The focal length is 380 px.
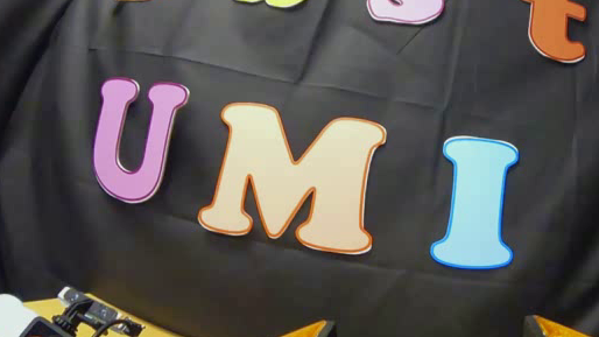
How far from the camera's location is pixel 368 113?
79.1 centimetres

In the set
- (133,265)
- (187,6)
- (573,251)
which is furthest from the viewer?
(187,6)

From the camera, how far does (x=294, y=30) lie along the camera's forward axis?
86.8 cm

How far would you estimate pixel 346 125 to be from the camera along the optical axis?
0.789 metres

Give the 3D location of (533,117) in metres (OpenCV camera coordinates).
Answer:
(0.528, -0.136, 0.723)

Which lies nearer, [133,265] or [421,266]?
[421,266]

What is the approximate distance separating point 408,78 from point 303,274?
538 mm

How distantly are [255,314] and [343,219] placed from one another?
304 millimetres

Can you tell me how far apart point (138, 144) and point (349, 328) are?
26.09 inches

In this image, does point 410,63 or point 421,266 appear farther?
point 410,63

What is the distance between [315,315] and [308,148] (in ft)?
1.292

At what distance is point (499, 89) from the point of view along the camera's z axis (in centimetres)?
75.4

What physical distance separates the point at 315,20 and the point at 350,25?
8.9 centimetres

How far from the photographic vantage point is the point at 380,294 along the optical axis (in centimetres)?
70.8

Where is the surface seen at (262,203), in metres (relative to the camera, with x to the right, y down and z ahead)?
(-0.079, 0.081, 0.777)

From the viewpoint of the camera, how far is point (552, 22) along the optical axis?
0.753 m

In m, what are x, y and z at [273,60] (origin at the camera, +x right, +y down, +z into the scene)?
(-0.074, -0.283, 0.852)

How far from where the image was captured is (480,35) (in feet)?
2.583

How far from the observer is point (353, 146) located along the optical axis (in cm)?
77.6

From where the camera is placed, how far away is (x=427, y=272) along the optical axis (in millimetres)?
697

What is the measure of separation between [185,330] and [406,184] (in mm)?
643

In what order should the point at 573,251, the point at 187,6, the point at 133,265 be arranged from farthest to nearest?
the point at 187,6, the point at 133,265, the point at 573,251
